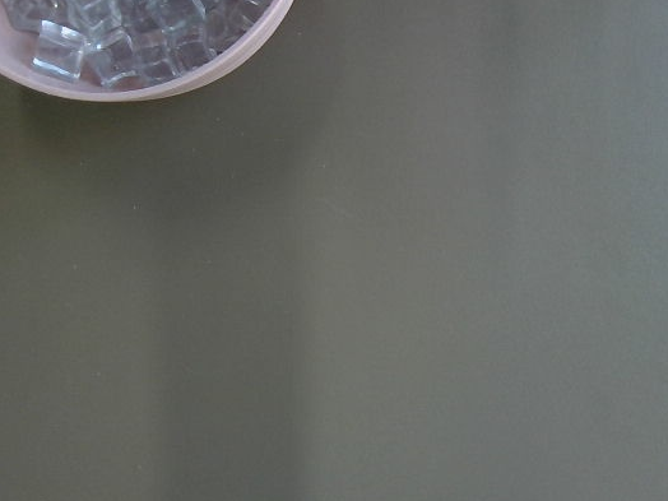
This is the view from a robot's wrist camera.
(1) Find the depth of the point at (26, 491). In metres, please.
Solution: 0.397
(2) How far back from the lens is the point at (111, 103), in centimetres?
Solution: 37.4
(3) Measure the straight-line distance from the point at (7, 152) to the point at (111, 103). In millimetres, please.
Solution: 76
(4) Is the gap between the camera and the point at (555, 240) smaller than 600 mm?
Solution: Yes.
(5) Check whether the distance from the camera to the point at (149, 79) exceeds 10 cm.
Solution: Yes.
